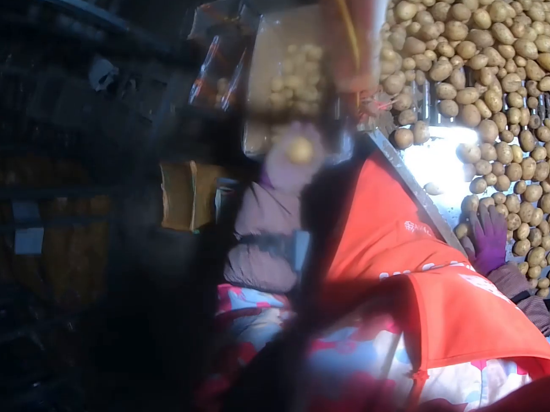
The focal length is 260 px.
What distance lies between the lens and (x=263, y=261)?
1.280 ft

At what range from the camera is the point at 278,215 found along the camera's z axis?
16.78 inches

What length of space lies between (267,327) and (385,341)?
0.461 feet

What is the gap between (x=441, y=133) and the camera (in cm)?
48.1

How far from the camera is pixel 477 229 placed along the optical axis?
0.416 meters

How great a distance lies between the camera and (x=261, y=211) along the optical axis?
0.421 m

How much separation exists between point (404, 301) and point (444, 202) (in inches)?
16.09

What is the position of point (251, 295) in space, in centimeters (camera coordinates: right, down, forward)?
(-3.8, 13.2, 36.9)

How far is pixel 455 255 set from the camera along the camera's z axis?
375 mm

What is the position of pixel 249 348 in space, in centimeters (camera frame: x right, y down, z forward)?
(-3.1, 14.4, 23.6)

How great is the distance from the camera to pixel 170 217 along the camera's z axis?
95.1 cm

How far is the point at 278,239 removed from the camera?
0.423 meters

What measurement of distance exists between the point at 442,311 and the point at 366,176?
422mm

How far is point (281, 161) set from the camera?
459 mm

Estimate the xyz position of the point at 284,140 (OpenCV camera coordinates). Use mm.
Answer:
(16, -118, 459)
